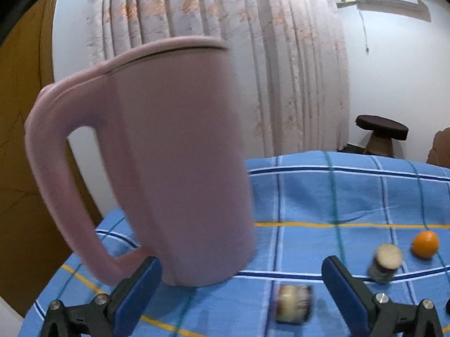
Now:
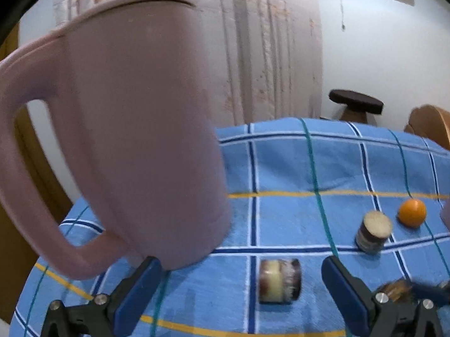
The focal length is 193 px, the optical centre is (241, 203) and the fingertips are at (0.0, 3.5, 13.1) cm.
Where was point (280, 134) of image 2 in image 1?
[305, 167]
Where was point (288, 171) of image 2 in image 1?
[311, 203]
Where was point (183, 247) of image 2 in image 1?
[210, 267]
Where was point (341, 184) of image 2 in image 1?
[360, 216]
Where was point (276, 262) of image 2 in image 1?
[292, 286]
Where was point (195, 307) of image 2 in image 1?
[215, 320]
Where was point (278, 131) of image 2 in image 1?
[304, 164]
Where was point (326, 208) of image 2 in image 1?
[344, 239]
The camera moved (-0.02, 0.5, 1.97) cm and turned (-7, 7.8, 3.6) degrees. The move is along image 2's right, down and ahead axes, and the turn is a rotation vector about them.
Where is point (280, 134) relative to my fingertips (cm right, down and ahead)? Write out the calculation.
In image 1: (305, 167)
Lens distortion: small
With the camera's turn undone = (305, 167) rotated by (7, -7.8, -3.6) degrees = (275, 140)
Disparity in y = 140 - 134 = 6 px, too small to triangulate
Depth ≈ 23.5 cm
Right of the camera ≈ 5.1 cm
Down from the camera ≈ -8.9 cm
From the fingertips = (right, down, depth) - fingertips = (5.1, -8.9, 23.5) - (0.0, 3.5, 13.1) = (5.1, -12.4, 10.4) cm
If I closed now, would that point be between the fingertips? no
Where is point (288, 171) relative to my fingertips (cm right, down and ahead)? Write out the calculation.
In image 1: (311, 203)
Lens distortion: small
With the camera's turn undone = (311, 203) rotated by (7, -7.8, -3.6) degrees = (282, 176)
Disparity in x = 282 - 288 = -6 px, too small to triangulate
Depth ≈ 23.1 cm
Right of the camera ≈ 5.9 cm
Down from the camera ≈ -4.0 cm
From the fingertips = (right, down, depth) - fingertips = (5.9, -4.0, 23.1) - (0.0, 3.5, 13.1) = (5.9, -7.5, 10.0) cm
If I closed now, would that point be between the fingertips? no
